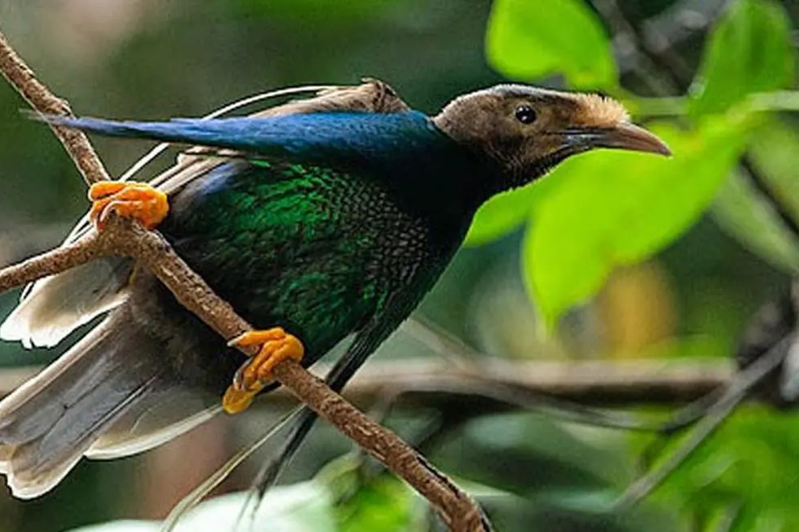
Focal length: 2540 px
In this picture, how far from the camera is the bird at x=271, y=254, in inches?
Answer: 31.6 inches
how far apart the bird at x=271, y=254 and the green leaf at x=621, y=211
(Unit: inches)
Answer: 6.9 inches
